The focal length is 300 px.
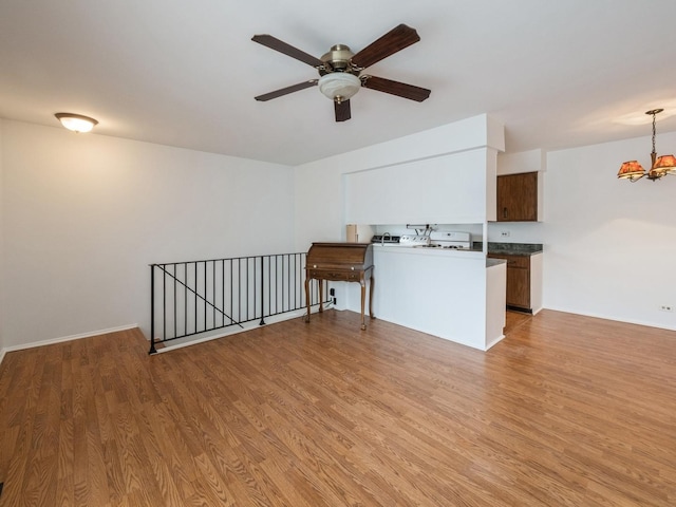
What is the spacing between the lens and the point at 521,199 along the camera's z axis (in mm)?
4863

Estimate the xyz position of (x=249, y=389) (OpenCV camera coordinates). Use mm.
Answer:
(-768, 1182, 2596)

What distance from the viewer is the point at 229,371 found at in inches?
115

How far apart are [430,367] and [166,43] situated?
334cm

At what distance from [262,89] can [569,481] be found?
10.9ft

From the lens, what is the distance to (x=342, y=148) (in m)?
4.41

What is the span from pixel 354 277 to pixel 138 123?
3.07 m

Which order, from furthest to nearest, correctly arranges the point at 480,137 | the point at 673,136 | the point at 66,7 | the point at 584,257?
1. the point at 584,257
2. the point at 673,136
3. the point at 480,137
4. the point at 66,7

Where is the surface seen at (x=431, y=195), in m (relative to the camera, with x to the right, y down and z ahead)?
(1.19, -0.73, 3.78)

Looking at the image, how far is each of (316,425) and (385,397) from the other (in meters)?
0.63

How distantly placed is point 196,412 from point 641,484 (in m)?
2.80

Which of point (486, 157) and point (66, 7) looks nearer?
point (66, 7)

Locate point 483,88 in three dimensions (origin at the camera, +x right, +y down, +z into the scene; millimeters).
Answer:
(1219, -1387, 2502)

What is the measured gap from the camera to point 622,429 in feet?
6.70

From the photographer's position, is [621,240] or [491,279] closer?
[491,279]

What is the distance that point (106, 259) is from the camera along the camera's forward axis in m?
3.79

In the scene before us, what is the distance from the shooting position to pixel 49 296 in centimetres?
347

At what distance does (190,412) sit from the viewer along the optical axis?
2.27 metres

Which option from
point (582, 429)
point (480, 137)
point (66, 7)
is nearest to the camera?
point (66, 7)

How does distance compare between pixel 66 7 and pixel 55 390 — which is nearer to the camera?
pixel 66 7

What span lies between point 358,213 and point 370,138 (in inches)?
46.9

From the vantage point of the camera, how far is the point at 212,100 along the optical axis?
2.70 metres

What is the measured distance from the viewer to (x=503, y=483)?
163 cm
